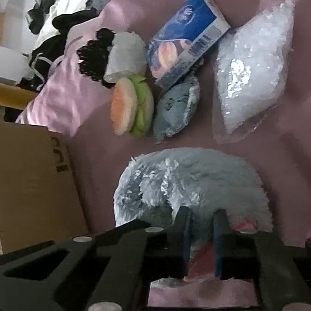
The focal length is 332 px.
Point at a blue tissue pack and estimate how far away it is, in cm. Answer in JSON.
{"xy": [185, 44], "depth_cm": 22.5}
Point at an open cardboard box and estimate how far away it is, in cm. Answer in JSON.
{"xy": [26, 185], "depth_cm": 27.1}
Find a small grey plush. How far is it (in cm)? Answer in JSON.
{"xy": [178, 108], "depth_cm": 22.2}
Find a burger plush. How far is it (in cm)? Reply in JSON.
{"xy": [131, 106], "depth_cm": 23.2}
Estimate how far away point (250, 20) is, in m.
0.20
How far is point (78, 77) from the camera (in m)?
0.35
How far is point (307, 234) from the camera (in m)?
0.17
